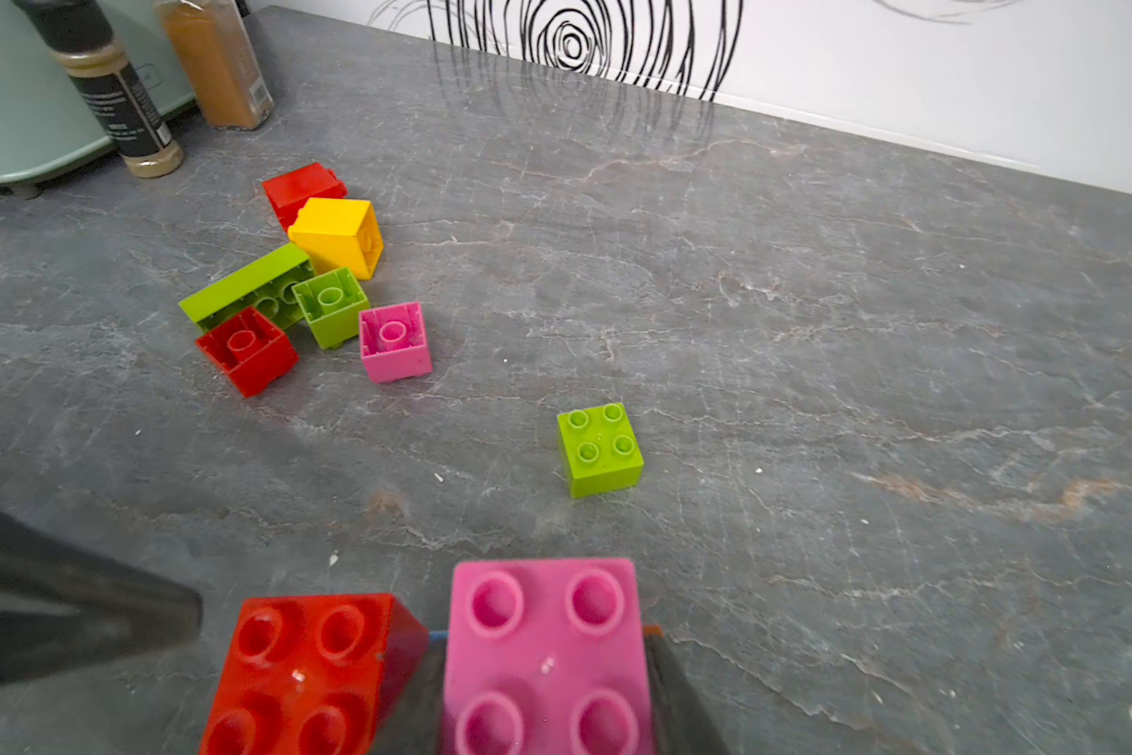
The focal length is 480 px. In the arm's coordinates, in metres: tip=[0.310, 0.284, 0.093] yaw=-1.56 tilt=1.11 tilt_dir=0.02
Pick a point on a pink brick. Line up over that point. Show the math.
Pink brick: pixel (545, 666)
Going straight down, the gripper lands at: (547, 662)
Error right in the picture ≈ 0.000 m
Error up in the picture ≈ -0.005 m
Picture right, in the arm's axes = (cos(yaw), sin(yaw)) = (cos(-1.56), sin(-1.56)) = (0.011, -1.000)
Picture up, in the arm's axes = (-sin(yaw), cos(yaw)) = (1.000, 0.011)
Move = error right × picture right + error up × picture up = 0.000 × (0.011, -1.000) + (-0.005) × (1.000, 0.011) = (-0.005, 0.000) m
Goal = tip + move = (0.310, 0.284) + (-0.005, 0.000) = (0.305, 0.284) m
Distance to move = √((-0.005)² + 0.000²) = 0.005 m
Already lined up (within 0.02 m)? 0.005 < 0.02, so yes
